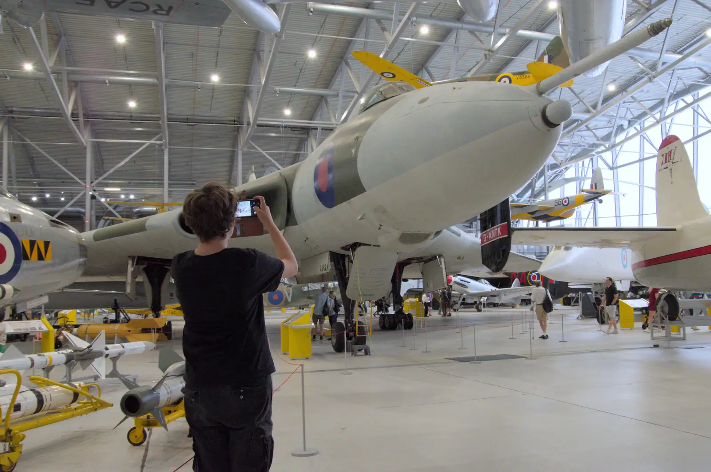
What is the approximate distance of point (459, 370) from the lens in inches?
247

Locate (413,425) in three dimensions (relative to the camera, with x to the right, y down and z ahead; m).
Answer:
(0.46, 1.49, 3.69)

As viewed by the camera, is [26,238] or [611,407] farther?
[26,238]

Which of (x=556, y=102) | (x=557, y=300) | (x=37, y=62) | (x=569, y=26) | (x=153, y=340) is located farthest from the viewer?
(x=557, y=300)

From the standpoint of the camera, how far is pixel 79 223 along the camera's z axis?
36781mm

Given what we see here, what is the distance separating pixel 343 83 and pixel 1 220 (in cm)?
1296

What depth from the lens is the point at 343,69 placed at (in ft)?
57.0

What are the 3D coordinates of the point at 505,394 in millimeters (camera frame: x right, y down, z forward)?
(1513, 1598, 4707)

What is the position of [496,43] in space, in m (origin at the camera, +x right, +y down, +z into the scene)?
(4.16, -5.69, 13.81)

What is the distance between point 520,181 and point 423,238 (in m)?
1.74

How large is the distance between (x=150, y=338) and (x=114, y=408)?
4.91 metres

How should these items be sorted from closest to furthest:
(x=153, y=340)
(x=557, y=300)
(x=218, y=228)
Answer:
(x=218, y=228) < (x=153, y=340) < (x=557, y=300)

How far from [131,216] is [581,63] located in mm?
35618

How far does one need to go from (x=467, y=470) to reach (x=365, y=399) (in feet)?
6.63

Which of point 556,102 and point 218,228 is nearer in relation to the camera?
point 218,228

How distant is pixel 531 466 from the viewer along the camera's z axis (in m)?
2.74

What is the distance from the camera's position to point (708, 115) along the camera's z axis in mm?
24156

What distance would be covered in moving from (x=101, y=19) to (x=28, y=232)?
1168 cm

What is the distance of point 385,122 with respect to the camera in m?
4.84

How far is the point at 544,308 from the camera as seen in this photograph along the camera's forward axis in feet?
34.4

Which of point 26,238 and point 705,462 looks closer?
point 705,462

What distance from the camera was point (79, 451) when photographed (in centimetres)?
330

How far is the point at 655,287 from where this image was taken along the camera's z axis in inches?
365
